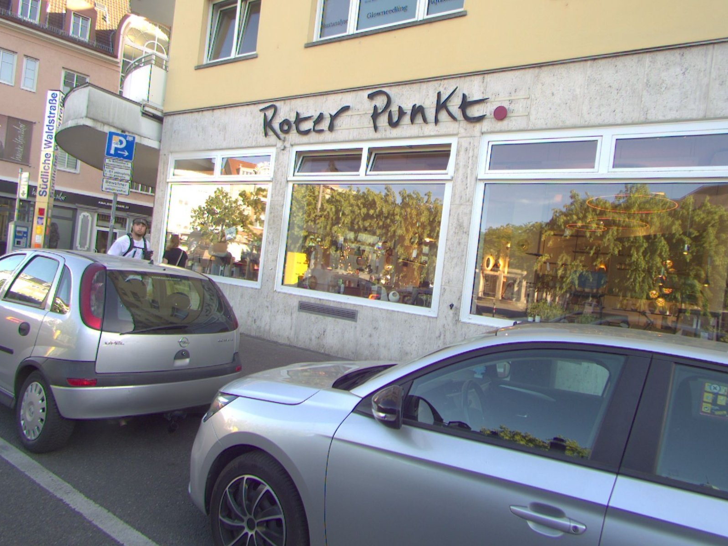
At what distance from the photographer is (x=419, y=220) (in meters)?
12.8

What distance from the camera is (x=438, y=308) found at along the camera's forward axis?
6.56m

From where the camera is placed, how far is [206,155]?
379 inches

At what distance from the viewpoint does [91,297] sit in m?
3.43

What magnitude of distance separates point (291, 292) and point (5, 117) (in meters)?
22.9

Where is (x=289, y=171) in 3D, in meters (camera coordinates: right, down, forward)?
(-1.36, -1.78, 8.34)

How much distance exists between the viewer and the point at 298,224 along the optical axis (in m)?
8.62

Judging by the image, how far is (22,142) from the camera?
23.0m

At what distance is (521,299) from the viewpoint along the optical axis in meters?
11.1

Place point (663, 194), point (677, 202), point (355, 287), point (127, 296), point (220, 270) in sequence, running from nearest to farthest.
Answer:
1. point (127, 296)
2. point (663, 194)
3. point (677, 202)
4. point (220, 270)
5. point (355, 287)

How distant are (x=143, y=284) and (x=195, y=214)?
7909 mm

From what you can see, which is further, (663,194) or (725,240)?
(725,240)

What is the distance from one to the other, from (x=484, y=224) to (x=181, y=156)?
275 inches

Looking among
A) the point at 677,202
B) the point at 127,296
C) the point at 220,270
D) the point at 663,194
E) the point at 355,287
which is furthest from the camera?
the point at 355,287

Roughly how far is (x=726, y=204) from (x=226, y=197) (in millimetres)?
10862

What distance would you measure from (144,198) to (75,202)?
3.34m

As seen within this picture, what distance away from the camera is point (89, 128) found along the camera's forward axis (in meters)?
9.40

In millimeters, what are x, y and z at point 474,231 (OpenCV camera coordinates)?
(1580, -563, 6382)

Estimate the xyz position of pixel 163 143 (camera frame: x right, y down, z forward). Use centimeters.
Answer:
(-453, -281, 1042)

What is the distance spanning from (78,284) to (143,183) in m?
14.5

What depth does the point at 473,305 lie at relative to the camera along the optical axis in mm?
6386

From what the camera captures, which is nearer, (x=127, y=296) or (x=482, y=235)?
(x=127, y=296)

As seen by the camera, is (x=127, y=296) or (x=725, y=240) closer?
(x=127, y=296)
